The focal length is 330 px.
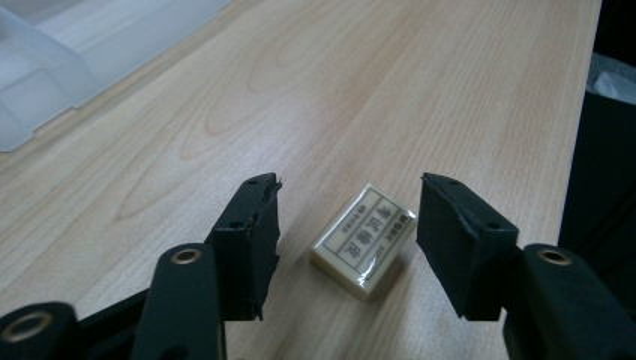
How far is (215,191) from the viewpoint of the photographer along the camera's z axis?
123 millimetres

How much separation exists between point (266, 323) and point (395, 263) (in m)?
0.047

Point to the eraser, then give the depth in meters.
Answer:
[365, 240], 0.105 meters

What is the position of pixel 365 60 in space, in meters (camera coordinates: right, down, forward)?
(0.024, -0.062, 0.168)

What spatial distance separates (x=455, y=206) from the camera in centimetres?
7.5

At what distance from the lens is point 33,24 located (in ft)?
0.524

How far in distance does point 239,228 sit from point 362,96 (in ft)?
0.349

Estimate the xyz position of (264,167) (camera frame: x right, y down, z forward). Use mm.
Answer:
(-21, -5, 130)

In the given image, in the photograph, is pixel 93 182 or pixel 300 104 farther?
pixel 300 104

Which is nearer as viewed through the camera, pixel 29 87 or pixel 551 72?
pixel 29 87

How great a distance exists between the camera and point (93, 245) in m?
0.109

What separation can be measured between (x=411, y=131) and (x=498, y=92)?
0.188 ft

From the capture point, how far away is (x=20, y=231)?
0.358 ft

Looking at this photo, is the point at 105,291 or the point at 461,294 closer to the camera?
the point at 461,294

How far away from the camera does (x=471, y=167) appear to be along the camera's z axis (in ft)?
0.453

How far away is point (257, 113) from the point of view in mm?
144

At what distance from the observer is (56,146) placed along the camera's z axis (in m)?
0.127
